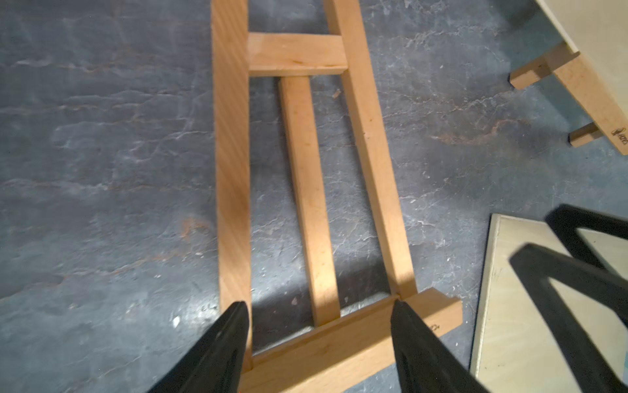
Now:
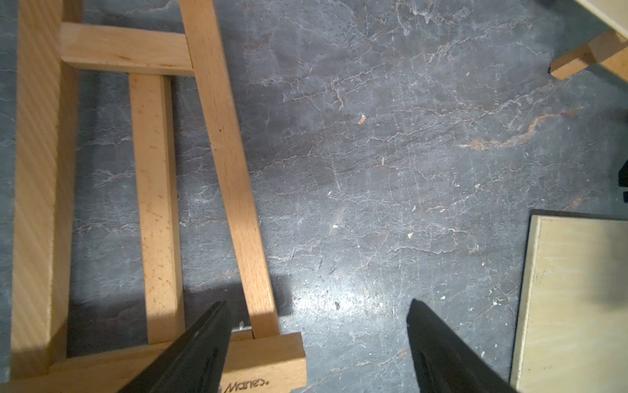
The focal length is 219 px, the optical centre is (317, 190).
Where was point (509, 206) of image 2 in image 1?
[472, 203]
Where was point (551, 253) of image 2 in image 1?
[507, 252]
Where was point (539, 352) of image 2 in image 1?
[495, 350]
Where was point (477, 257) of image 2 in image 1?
[442, 252]
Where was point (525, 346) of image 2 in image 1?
[482, 344]
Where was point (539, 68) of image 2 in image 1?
[501, 75]
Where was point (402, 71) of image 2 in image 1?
[380, 50]
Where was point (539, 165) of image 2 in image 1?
[499, 167]
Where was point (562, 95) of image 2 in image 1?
[519, 103]
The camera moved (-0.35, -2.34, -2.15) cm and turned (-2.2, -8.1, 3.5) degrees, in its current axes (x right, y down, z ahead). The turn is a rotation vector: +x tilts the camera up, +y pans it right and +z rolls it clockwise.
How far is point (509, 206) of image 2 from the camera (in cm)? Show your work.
Match in image 1: (472, 203)
Lens distortion: small
With the camera's turn undone = (472, 203) rotated by (2.2, 8.1, -3.5) degrees = (524, 184)
Parallax in y = 184 - 206 = -22 px
Pixels from centre = 184 - 190 = -6 px
Depth = (focal length · move down - pixels from centre · move ahead) / parallax = (219 · (-2.34) - (-6) · (-2.15)) / (-22) = (-512.46 - 12.9) / (-22) = -525.36 / (-22) = 23.9 cm
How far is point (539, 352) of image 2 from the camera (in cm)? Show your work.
Match in image 1: (495, 350)
Lens distortion: small, but non-square pixels can throw off triangulation
Depth by eye ≈ 25.2 cm
